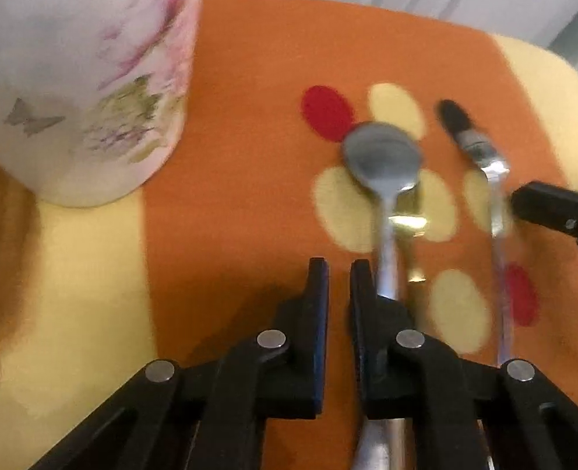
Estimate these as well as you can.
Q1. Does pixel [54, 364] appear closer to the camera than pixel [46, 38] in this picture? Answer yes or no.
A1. no

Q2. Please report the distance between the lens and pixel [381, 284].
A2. 0.143 m

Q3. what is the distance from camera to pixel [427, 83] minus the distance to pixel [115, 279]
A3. 0.067 m

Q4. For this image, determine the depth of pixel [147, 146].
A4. 0.121 m

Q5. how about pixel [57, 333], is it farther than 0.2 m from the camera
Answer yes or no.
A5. no

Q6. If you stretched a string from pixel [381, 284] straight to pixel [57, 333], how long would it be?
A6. 0.133 m

